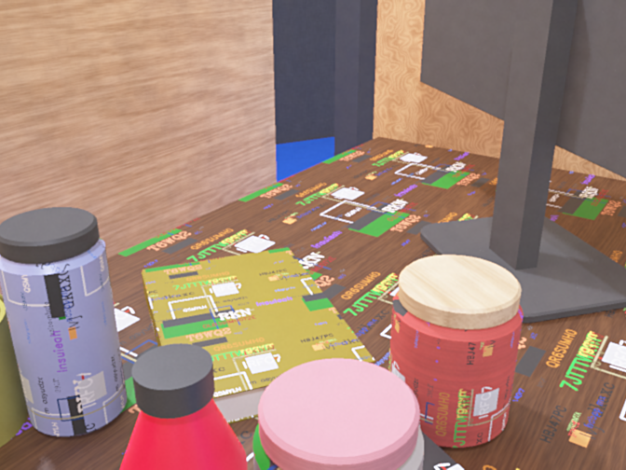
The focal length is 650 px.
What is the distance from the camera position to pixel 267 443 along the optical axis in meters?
0.27

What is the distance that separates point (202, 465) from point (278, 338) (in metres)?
0.27

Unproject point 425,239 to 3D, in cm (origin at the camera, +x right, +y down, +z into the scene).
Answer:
(12.8, 0.5, 74.1)

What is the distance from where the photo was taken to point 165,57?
1041 mm

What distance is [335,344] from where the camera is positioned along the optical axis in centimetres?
51.2

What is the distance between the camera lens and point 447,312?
0.40m

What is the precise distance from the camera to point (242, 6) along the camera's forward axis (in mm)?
1158

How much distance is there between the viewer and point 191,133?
112.7 centimetres

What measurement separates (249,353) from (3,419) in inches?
6.74

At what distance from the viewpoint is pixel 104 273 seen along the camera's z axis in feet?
1.42

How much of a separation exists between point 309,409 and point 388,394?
0.121 ft

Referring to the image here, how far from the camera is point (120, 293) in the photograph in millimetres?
642

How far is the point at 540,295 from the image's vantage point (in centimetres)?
61.4

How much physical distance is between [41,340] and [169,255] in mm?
305

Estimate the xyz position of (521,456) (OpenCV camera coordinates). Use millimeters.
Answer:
(140, 149, 434)

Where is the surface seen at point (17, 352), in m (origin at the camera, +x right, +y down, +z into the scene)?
(-0.193, 0.076, 0.434)
